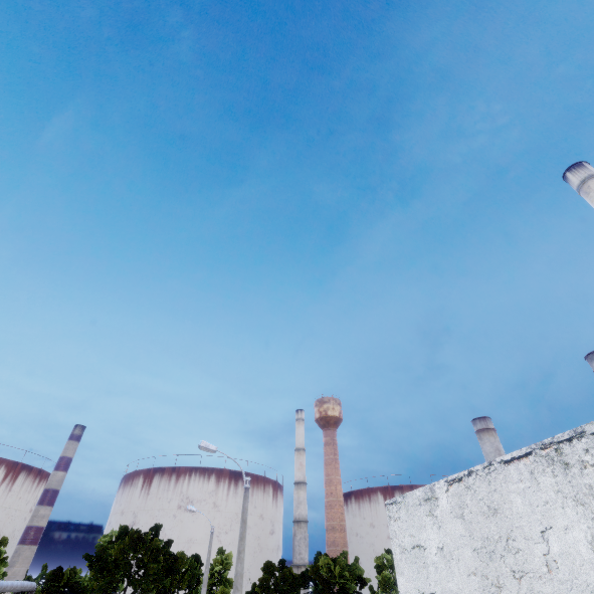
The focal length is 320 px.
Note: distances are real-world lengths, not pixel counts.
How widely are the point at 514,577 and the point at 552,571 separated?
114 centimetres

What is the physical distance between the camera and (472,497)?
9432mm

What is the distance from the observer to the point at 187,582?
125 ft

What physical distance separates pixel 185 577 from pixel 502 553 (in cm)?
4445

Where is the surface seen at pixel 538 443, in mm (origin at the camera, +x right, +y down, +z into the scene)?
(5786, 3519, 7904)

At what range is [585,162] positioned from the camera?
28.3 metres

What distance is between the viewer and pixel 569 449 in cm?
723

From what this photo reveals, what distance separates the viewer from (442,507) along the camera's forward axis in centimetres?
1046

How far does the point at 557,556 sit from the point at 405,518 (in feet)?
19.2

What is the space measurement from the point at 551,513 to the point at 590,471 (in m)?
1.41

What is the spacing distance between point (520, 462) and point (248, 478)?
10788 mm

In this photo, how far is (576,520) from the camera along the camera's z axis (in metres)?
6.88

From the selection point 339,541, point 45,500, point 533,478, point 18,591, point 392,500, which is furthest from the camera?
point 45,500

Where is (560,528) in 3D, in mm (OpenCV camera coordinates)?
(5670, 4980, 7140)

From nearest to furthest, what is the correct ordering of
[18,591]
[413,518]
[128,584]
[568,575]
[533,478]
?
[568,575], [533,478], [413,518], [18,591], [128,584]

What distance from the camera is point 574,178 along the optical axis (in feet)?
92.3

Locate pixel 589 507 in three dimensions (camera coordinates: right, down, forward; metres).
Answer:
(5.91, 4.24, 6.70)

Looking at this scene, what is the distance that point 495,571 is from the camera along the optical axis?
8.40 m

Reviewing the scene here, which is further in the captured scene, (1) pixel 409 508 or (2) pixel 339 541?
(2) pixel 339 541

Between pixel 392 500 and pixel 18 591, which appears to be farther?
pixel 18 591

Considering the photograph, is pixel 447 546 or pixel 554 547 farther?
pixel 447 546

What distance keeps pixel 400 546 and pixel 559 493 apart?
7.12 metres

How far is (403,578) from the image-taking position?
11.6 meters
